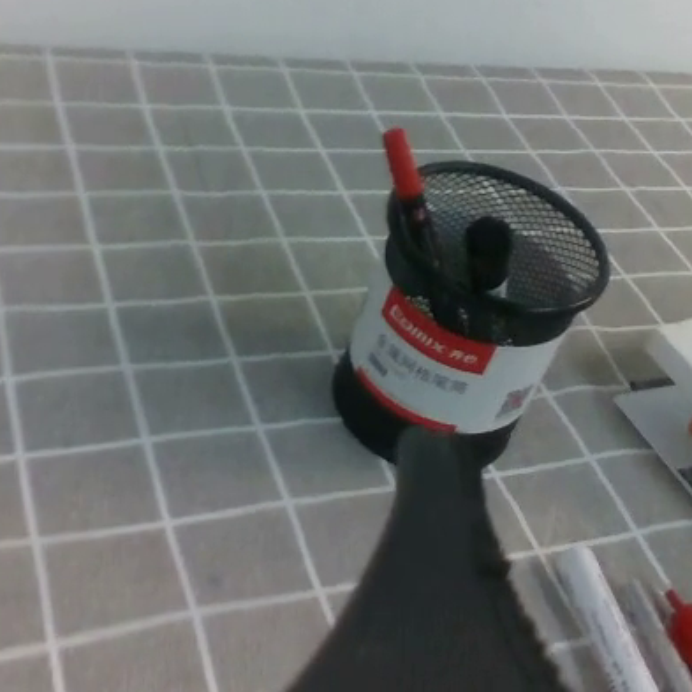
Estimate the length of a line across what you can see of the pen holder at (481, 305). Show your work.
True size ≈ 7.9 cm
Opposite edges: (369, 289), (566, 331)
Size in pixels = sqrt((566 - 369)^2 + (331 - 289)^2) = 201 px
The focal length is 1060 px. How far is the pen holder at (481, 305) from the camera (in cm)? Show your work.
Depth = focal length * true size / size in pixels = 1060 * 7.9 / 201 = 41.7 cm
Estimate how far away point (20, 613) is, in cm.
36.7
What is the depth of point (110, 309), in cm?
48.5
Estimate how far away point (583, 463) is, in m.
0.474
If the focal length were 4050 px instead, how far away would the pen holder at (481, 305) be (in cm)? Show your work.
Depth = focal length * true size / size in pixels = 4050 * 7.9 / 201 = 159.2 cm
